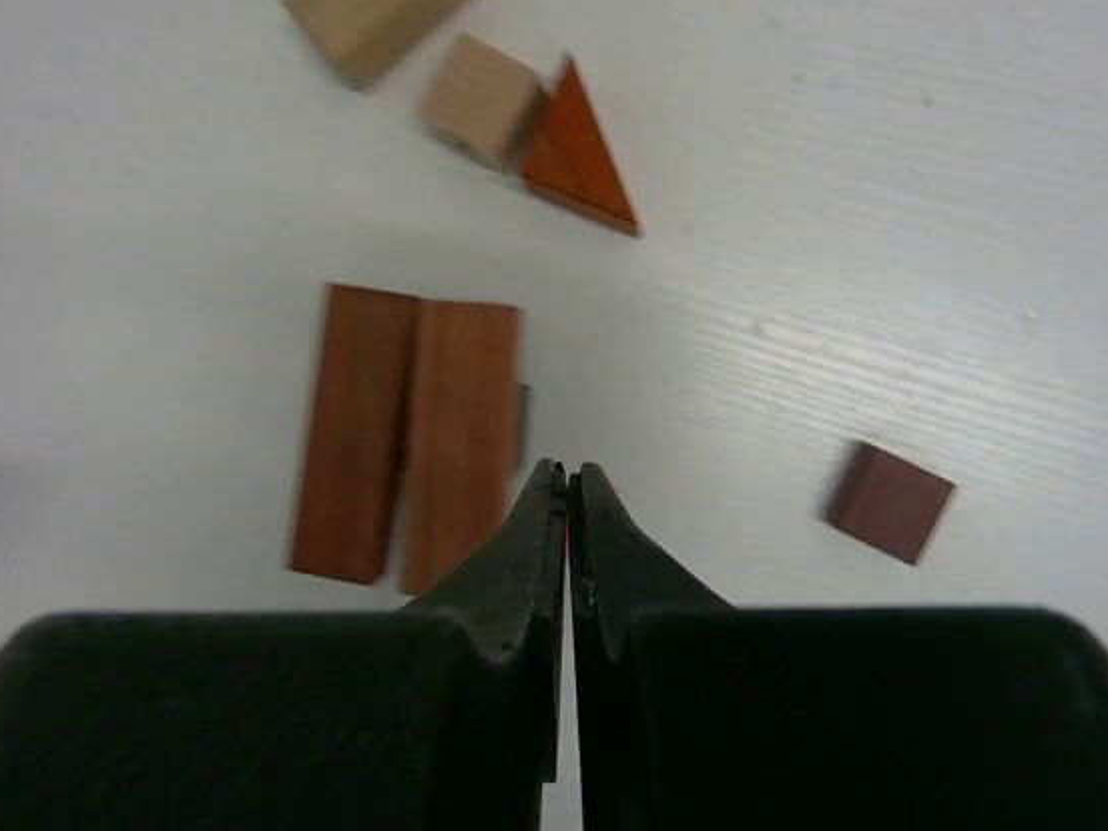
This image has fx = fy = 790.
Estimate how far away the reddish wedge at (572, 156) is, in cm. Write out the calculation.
Physical size ~ 2.8 cm
Edge pixels: (523, 176), (607, 143)
Apparent size = sqrt((607 - 523)**2 + (176 - 143)**2) = 90 px
Depth = focal length * physical size / apparent size = 790 * 2.8 / 90 = 24.6 cm
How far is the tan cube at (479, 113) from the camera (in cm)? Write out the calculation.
Physical size ~ 3.2 cm
Edge pixels: (459, 148), (511, 58)
Apparent size = sqrt((511 - 459)**2 + (148 - 58)**2) = 104 px
Depth = focal length * physical size / apparent size = 790 * 3.2 / 104 = 24.3 cm
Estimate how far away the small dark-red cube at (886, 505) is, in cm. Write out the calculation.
Physical size ~ 3.0 cm
Edge pixels: (867, 545), (908, 460)
Apparent size = sqrt((908 - 867)**2 + (545 - 460)**2) = 94 px
Depth = focal length * physical size / apparent size = 790 * 3.0 / 94 = 25.2 cm
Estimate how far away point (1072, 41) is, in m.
0.254
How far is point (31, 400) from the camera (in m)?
0.292
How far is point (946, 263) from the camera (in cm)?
25.9
